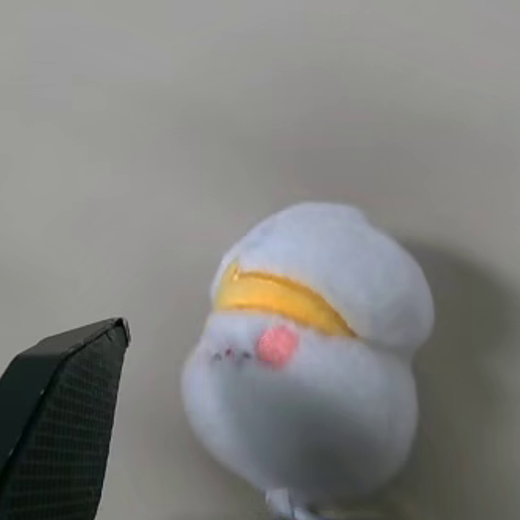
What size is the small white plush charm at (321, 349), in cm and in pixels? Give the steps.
Real size ≈ 5.9 cm
Edges: (234, 472), (396, 244)
Apparent size = √((396 − 234)² + (472 − 244)²) = 280 px
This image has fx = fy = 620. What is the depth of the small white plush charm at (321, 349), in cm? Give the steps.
Depth = focal length × real size ÷ apparent size = 620 × 5.9 ÷ 280 = 13.1 cm
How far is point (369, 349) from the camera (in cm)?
12.3
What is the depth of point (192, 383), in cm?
13.2
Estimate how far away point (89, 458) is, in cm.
8.4
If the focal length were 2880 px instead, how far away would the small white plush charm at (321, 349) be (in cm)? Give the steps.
Depth = focal length × real size ÷ apparent size = 2880 × 5.9 ÷ 280 = 60.7 cm
